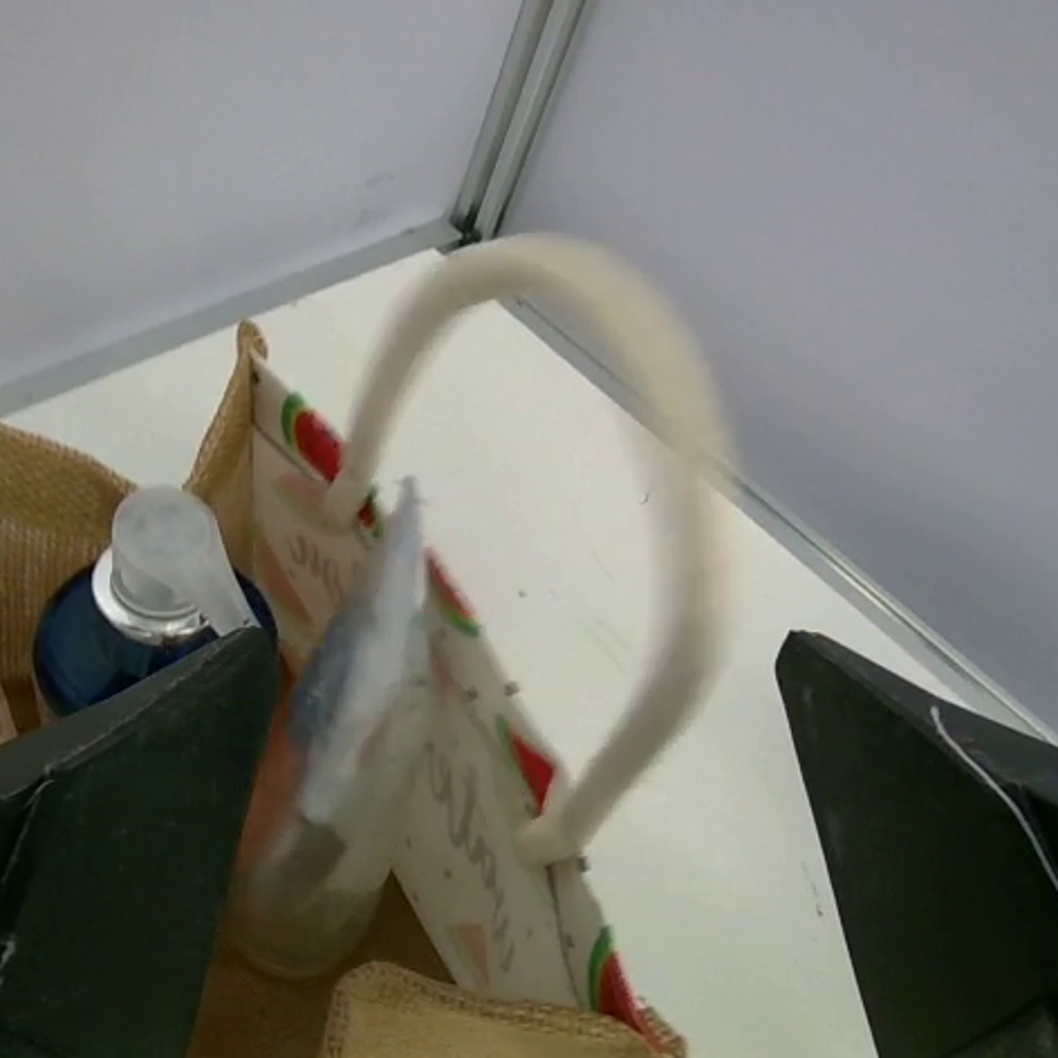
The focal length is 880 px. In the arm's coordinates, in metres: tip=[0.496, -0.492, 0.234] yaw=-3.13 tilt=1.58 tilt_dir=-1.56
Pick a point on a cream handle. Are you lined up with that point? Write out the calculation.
Cream handle: pixel (675, 518)
Spot straight below the gripper: (349, 938)
Gap right in the image ≈ 0.151 m
Gap up in the image ≈ 0.247 m
Image right, in the arm's axes = (cos(yaw), sin(yaw)) = (cos(-3.13), sin(-3.13)) = (-1.000, -0.012)
Image up, in the arm's axes = (-sin(yaw), cos(yaw)) = (0.012, -1.000)
Move = gap right · image right + gap up · image up = 0.151 · (-1.000, -0.012) + 0.247 · (0.012, -1.000) = (-0.148, -0.249) m
Goal = tip + move = (0.496, -0.492) + (-0.148, -0.249) = (0.348, -0.741) m
Distance to move = √((-0.148)² + (-0.249)²) = 0.290 m
Lined up (within 0.02 m)? 0.290 ≥ 0.02, so no
